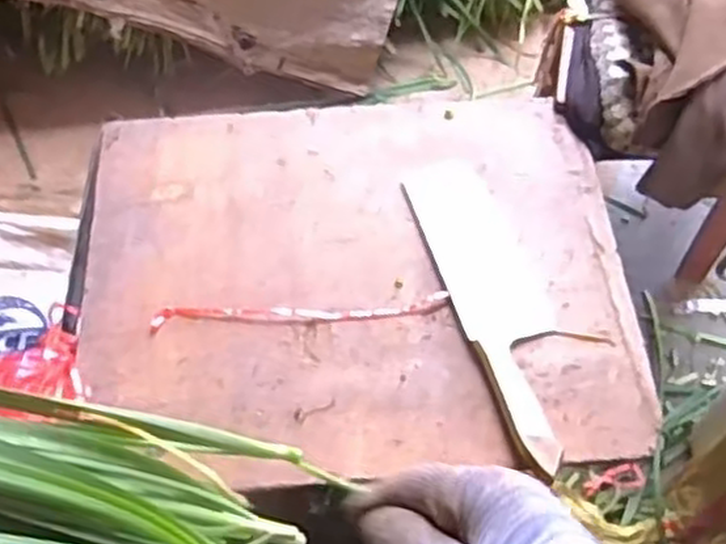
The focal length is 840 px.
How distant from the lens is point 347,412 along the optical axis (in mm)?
638

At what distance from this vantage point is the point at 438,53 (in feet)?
3.80

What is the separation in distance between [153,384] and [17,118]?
1.966ft

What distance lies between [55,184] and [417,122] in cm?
50.5

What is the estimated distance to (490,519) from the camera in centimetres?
35.3

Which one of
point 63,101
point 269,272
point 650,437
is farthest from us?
point 63,101

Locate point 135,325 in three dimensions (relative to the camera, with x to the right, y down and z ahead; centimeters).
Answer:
(-18.2, 4.3, 67.7)

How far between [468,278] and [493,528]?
0.36 metres

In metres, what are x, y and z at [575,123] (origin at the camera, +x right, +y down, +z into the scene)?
(0.198, -0.137, 0.777)

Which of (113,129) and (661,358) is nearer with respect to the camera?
(113,129)

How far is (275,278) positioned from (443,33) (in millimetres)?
594

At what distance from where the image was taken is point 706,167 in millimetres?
963

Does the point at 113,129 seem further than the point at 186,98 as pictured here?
No

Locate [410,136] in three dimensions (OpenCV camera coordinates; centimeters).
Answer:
(4.4, -12.4, 77.0)

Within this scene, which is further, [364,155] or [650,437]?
[364,155]

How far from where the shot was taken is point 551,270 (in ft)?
2.29

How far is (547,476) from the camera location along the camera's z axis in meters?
0.60

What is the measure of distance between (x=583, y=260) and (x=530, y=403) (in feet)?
0.48

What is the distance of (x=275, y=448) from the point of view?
0.40 meters

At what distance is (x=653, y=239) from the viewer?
1.01 metres

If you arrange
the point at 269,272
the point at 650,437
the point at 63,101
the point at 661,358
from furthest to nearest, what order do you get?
the point at 63,101 → the point at 661,358 → the point at 269,272 → the point at 650,437

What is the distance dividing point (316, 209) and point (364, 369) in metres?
0.16

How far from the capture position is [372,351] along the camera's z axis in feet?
2.17
